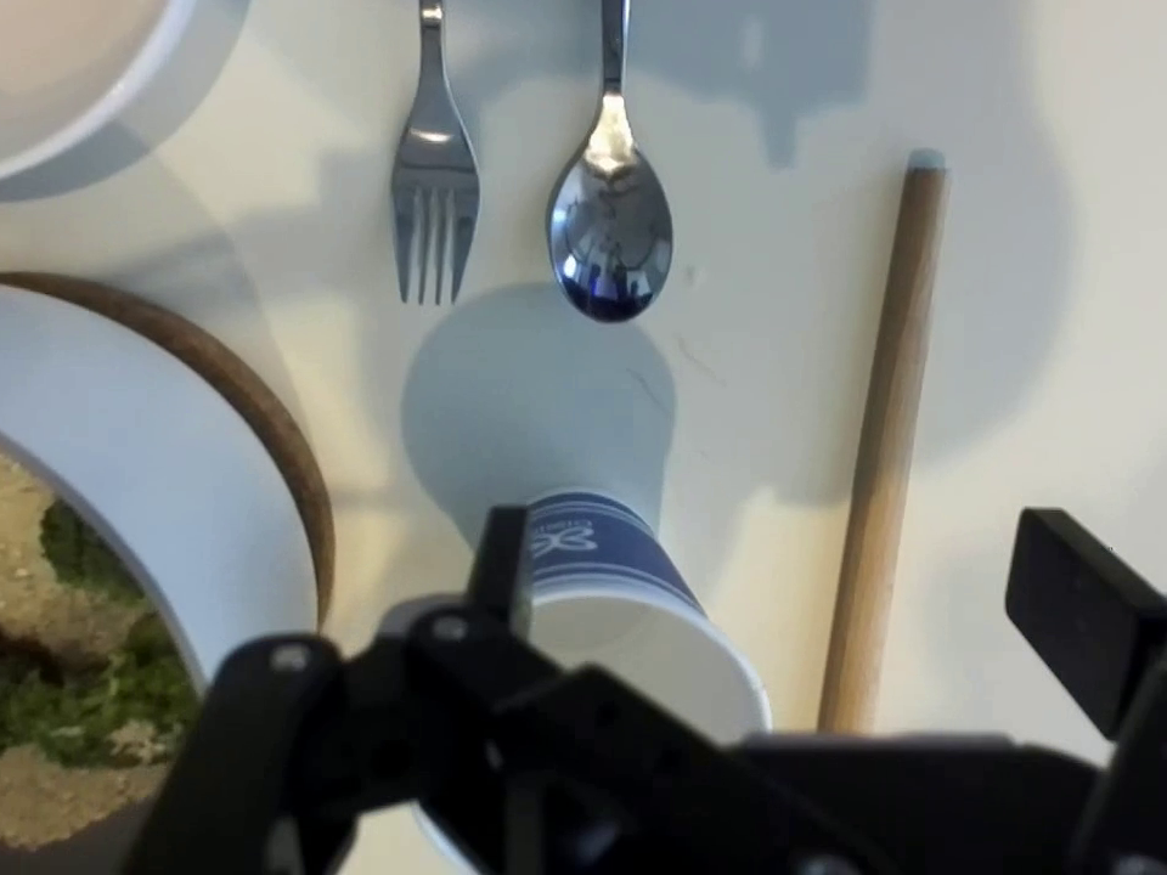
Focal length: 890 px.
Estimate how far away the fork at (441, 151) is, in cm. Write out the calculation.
Real span ≈ 2.3 cm
Edge pixels: (396, 151), (472, 151)
Span in the image = 472 − 396 = 76 px
Depth = focal length × real span / span in the image = 890 × 2.3 / 76 = 26.9 cm
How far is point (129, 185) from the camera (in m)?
0.278
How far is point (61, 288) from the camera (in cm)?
28.0
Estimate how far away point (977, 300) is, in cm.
30.4
